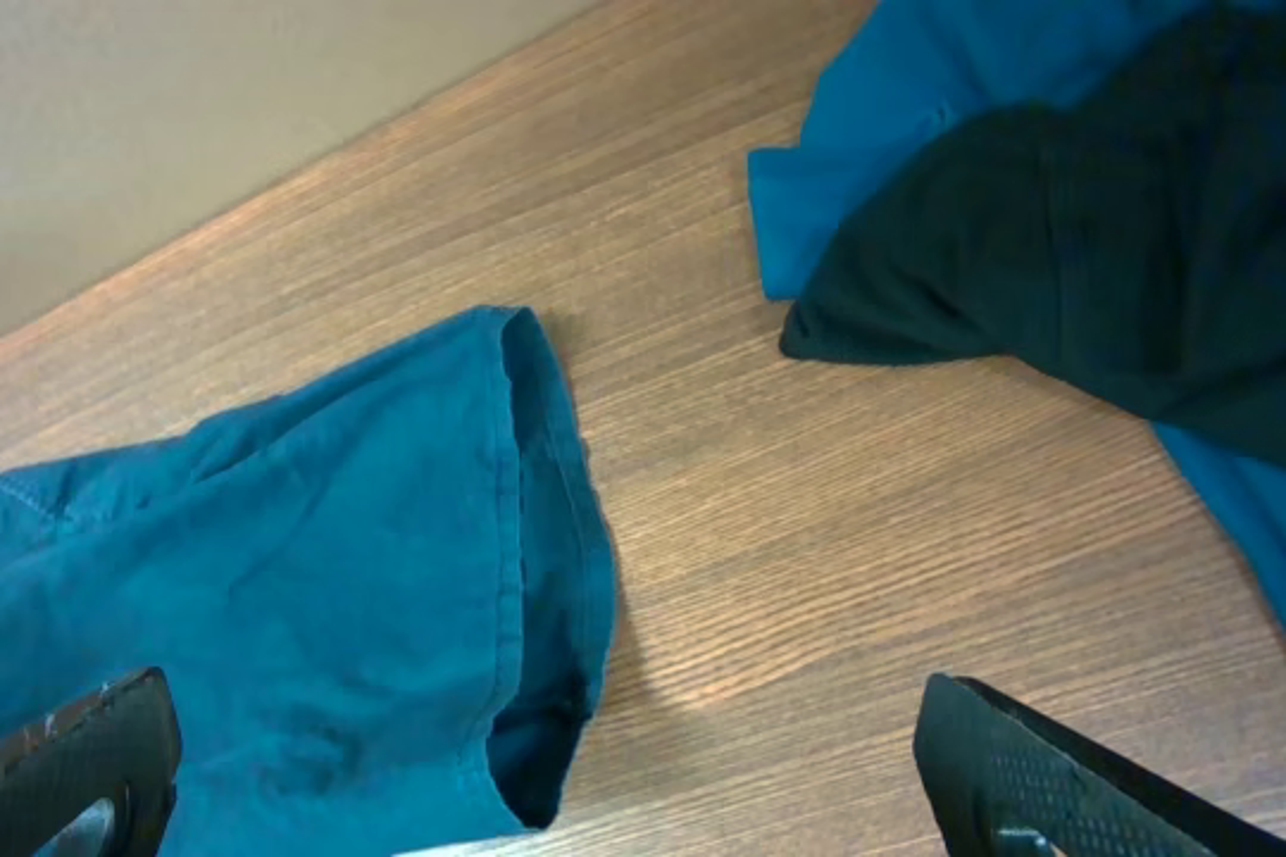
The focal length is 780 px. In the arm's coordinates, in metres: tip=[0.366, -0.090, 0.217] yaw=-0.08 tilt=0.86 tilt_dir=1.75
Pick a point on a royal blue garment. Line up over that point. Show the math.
Royal blue garment: pixel (884, 96)
Spot straight below the gripper: (733, 736)
Gap right in the picture ≈ 0.094 m
Gap up in the picture ≈ 0.278 m
Picture right, in the arm's axes = (cos(yaw), sin(yaw)) = (cos(-0.08), sin(-0.08)) = (0.997, -0.080)
Picture up, in the arm's axes = (-sin(yaw), cos(yaw)) = (0.080, 0.997)
Move = gap right × picture right + gap up × picture up = 0.094 × (0.997, -0.080) + 0.278 × (0.080, 0.997) = (0.116, 0.270) m
Target = tip + move = (0.366, -0.090) + (0.116, 0.270) = (0.482, 0.180) m
Length of the move = √(0.116² + 0.270²) = 0.294 m
Lined up before the move (within 0.02 m)? 0.294 ≥ 0.02, so no
